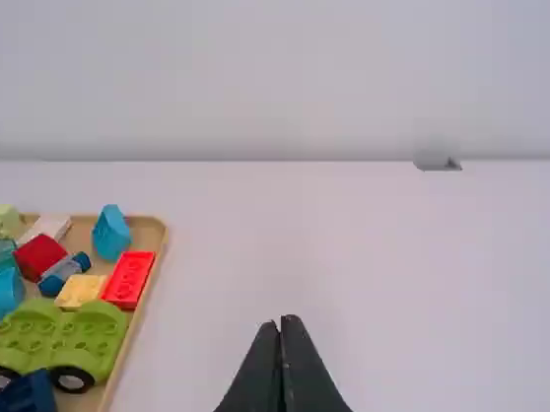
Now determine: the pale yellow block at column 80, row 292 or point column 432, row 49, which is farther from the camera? point column 432, row 49
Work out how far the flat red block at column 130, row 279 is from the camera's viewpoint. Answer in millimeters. 344 mm
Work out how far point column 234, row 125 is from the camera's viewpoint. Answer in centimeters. 56.6 cm
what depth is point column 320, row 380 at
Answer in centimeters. 6.4 cm
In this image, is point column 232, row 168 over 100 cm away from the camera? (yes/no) no
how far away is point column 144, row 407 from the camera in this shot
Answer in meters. 0.267 m
